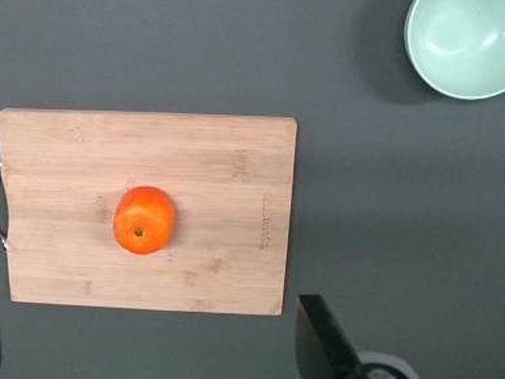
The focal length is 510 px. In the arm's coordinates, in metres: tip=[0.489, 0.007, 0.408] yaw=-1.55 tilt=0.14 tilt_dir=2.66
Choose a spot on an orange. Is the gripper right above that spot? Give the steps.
Orange: at (144, 217)
Where the gripper would land: (196, 116)
Error right in the image ≈ -0.054 m
Error up in the image ≈ -0.096 m
Image right, in the arm's axes = (cos(yaw), sin(yaw)) = (cos(-1.55), sin(-1.55)) = (0.021, -1.000)
Image up, in the arm's axes = (-sin(yaw), cos(yaw)) = (1.000, 0.021)
Move = error right × image right + error up × image up = -0.054 × (0.021, -1.000) + (-0.096) × (1.000, 0.021) = (-0.097, 0.052) m
Target = tip + move = (0.489, 0.007) + (-0.097, 0.052) = (0.392, 0.059) m
Length of the move = √((-0.097)² + 0.052²) = 0.110 m
Lined up (within 0.02 m)? 0.110 ≥ 0.02, so no
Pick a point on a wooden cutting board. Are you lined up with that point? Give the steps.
Wooden cutting board: at (225, 167)
Where the gripper would land: (196, 116)
Error right in the image ≈ 0.031 m
Error up in the image ≈ -0.058 m
Image right, in the arm's axes = (cos(yaw), sin(yaw)) = (cos(-1.55), sin(-1.55)) = (0.021, -1.000)
Image up, in the arm's axes = (-sin(yaw), cos(yaw)) = (1.000, 0.021)
Move = error right × image right + error up × image up = 0.031 × (0.021, -1.000) + (-0.058) × (1.000, 0.021) = (-0.057, -0.032) m
Target = tip + move = (0.489, 0.007) + (-0.057, -0.032) = (0.432, -0.025) m
Length of the move = √((-0.057)² + (-0.032)²) = 0.065 m
Lined up (within 0.02 m)? 0.065 ≥ 0.02, so no
